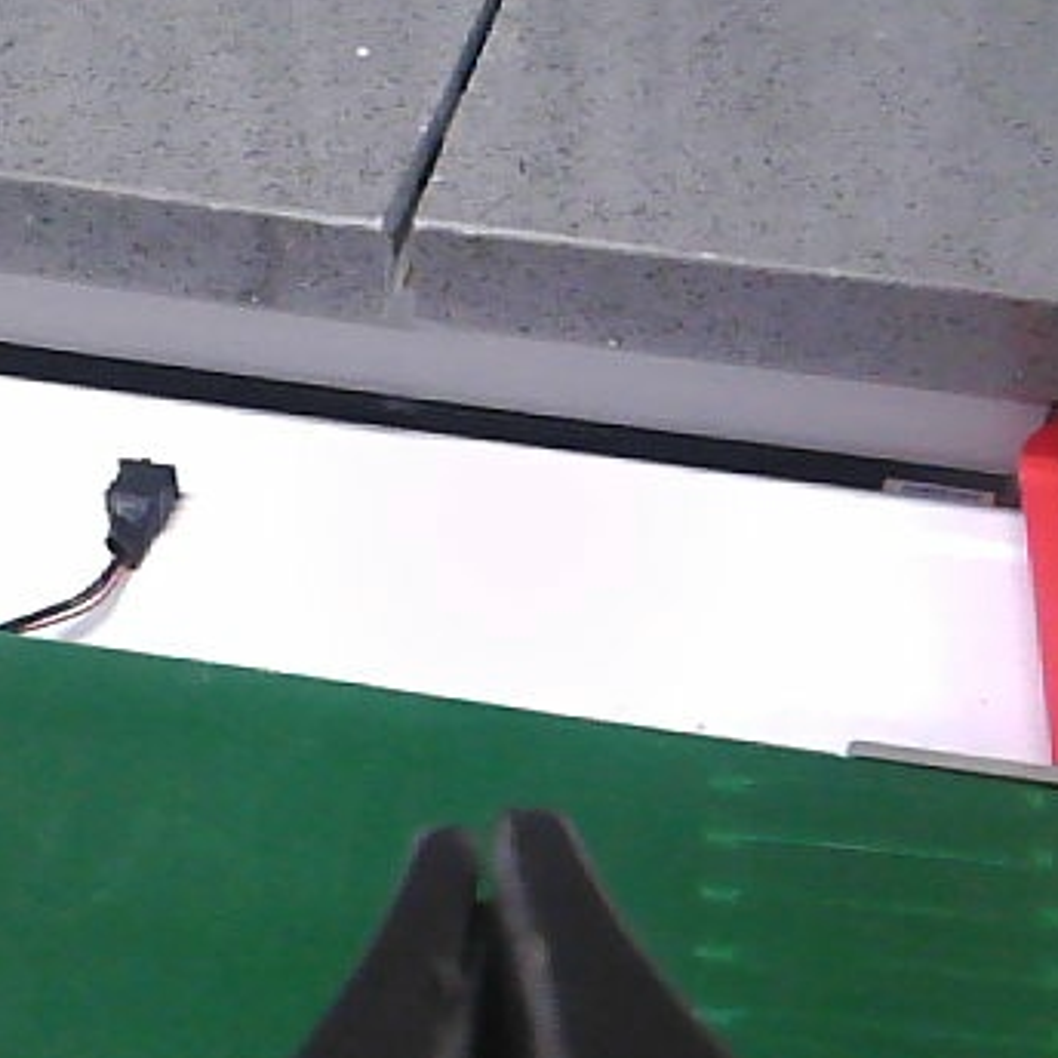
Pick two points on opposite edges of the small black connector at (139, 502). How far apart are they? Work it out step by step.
Actual span ≈ 3.5 cm
Opposite edges: (114, 553), (158, 465)
Span in pixels = √((158 - 114)² + (553 - 465)²) = 98 px
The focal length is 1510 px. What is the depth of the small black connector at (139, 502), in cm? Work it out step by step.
Depth = focal length × actual span / span in pixels = 1510 × 3.5 / 98 = 53.9 cm
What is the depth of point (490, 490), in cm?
53.6
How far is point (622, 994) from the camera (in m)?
0.087
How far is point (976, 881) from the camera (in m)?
0.348
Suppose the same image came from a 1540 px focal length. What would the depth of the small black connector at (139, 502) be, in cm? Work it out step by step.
Depth = focal length × actual span / span in pixels = 1540 × 3.5 / 98 = 55.0 cm
